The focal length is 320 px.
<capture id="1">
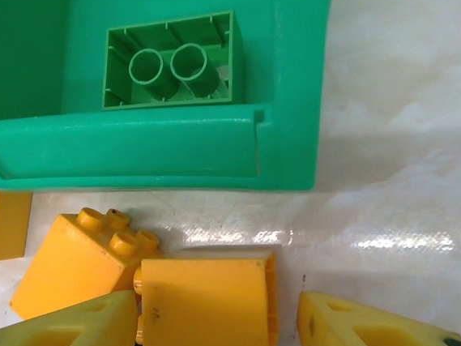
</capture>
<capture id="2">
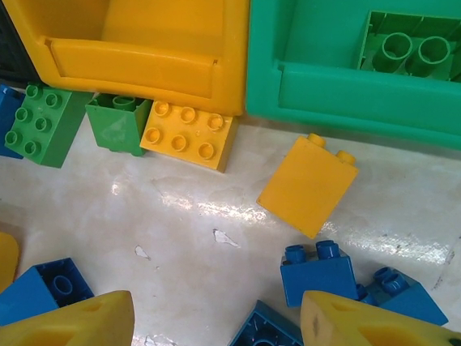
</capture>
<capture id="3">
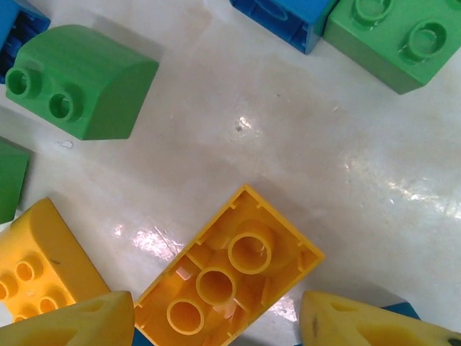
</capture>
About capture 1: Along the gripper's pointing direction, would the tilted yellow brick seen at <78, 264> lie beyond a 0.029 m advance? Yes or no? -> no
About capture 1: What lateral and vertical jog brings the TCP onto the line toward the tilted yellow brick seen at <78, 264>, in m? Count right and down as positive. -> -0.046, -0.004
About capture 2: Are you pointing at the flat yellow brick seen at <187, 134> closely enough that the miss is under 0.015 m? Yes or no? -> no
